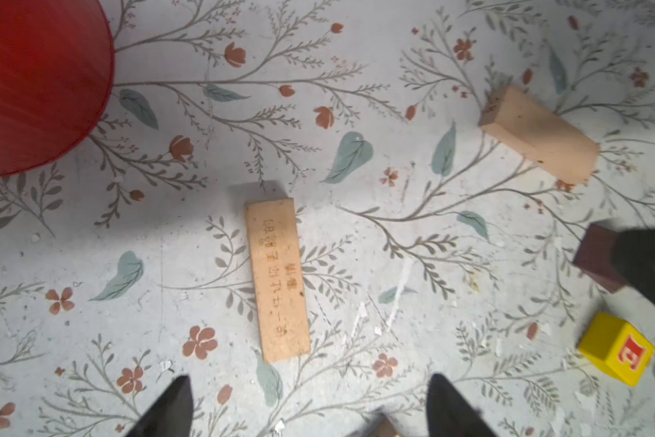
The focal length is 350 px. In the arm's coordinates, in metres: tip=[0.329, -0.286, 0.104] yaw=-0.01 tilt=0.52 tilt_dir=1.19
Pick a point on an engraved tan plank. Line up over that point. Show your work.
Engraved tan plank: pixel (278, 280)
Spot straight below the gripper: (272, 308)
Gap right in the image: about 0.003 m
Gap up in the image: about 0.013 m
Image right, in the arm's axes = (cos(yaw), sin(yaw)) = (cos(-0.01), sin(-0.01)) = (1.000, -0.010)
Image up, in the arm's axes = (-sin(yaw), cos(yaw)) = (0.010, 1.000)
Move = gap right * image right + gap up * image up = 0.003 * (1.000, -0.010) + 0.013 * (0.010, 1.000) = (0.003, 0.013) m
Target = tip + move = (0.329, -0.286) + (0.003, 0.013) = (0.332, -0.273) m
Distance to move = sqrt(0.003^2 + 0.013^2) = 0.013 m
Lined up to begin with (within 0.02 m)? 0.013 < 0.02, so yes
